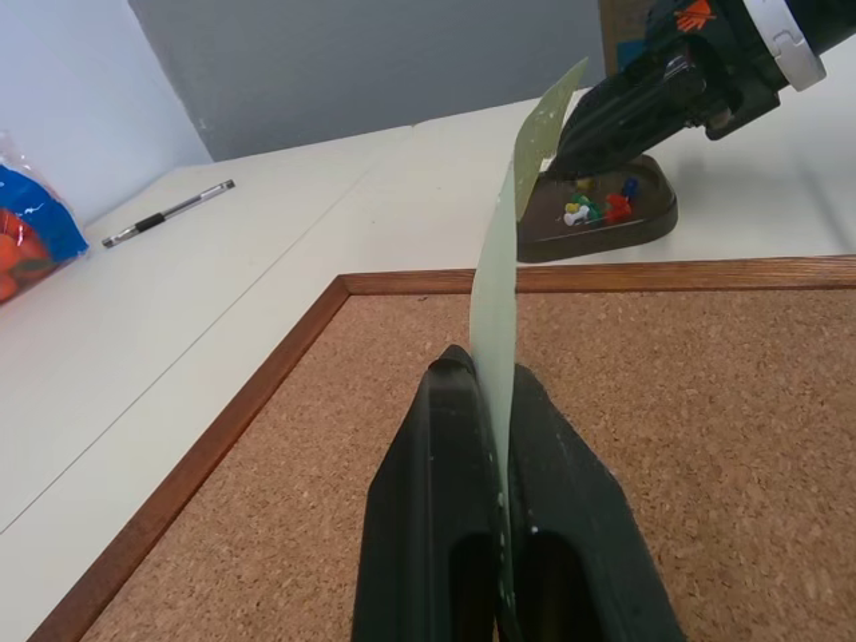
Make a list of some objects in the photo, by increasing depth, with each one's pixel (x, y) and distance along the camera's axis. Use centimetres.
brown cork board: [725, 420]; 15.6 cm
brown cork board: [99, 585]; 17.6 cm
colorful push pin: [618, 206]; 27.1 cm
colorful push pin: [581, 216]; 27.5 cm
dark brown tray: [543, 236]; 27.5 cm
colorful push pin: [630, 187]; 27.9 cm
blue and orange bag: [39, 234]; 53.3 cm
black and silver pen: [155, 220]; 56.9 cm

